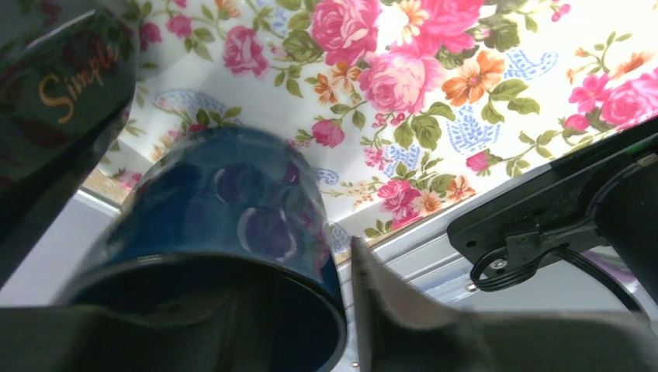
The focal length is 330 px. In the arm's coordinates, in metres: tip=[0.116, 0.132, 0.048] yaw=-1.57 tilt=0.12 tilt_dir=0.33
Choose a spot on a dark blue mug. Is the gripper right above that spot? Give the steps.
Dark blue mug: at (223, 218)
Going straight down, the gripper lands at: (316, 243)
Error right in the image ≈ -0.026 m
Error up in the image ≈ 0.041 m
Image right, in the arm's axes = (cos(yaw), sin(yaw)) = (cos(-1.57), sin(-1.57)) = (0.001, -1.000)
Image up, in the arm's axes = (-sin(yaw), cos(yaw)) = (1.000, 0.001)
Move = error right * image right + error up * image up = -0.026 * (0.001, -1.000) + 0.041 * (1.000, 0.001) = (0.041, 0.026) m
Target = tip + move = (0.116, 0.132) + (0.041, 0.026) = (0.157, 0.158) m
Distance to move = sqrt(0.041^2 + 0.026^2) = 0.049 m
Lined up (within 0.02 m)? 0.049 >= 0.02, so no
